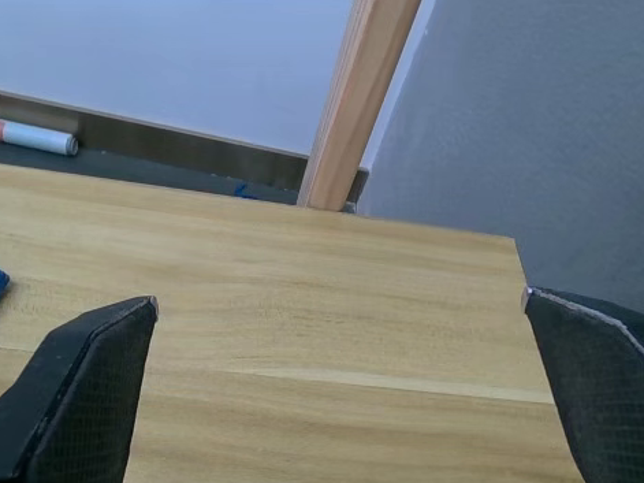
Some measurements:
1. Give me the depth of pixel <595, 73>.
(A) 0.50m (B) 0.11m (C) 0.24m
(A) 0.50m
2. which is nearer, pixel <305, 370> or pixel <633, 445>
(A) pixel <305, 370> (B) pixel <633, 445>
(B) pixel <633, 445>
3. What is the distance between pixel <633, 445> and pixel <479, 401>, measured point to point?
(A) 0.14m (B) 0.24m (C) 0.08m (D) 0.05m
(A) 0.14m
